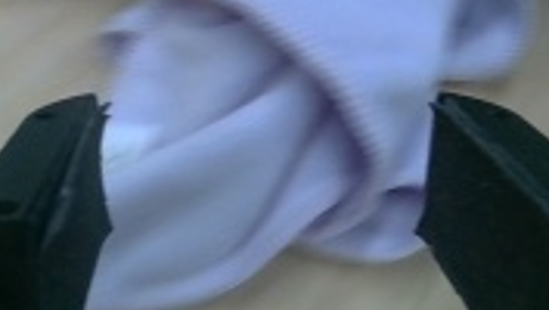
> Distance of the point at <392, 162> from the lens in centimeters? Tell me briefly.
Roughly 19.8 cm from the viewpoint.
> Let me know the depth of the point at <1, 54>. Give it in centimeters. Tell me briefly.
The camera is 23.1 cm from the point at <1, 54>.
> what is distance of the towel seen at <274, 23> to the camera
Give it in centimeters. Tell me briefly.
It's roughly 18.7 cm from the lens.
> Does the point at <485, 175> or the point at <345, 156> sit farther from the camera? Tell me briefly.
The point at <345, 156> is the more distant one.
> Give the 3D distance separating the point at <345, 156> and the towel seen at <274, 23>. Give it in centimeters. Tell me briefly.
Roughly 4.4 cm.
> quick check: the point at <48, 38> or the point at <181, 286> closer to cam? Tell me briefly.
The point at <181, 286>, it seems.
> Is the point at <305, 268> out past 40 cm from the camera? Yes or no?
no
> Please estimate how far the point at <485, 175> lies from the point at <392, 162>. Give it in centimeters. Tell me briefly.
Just about 11.2 cm.
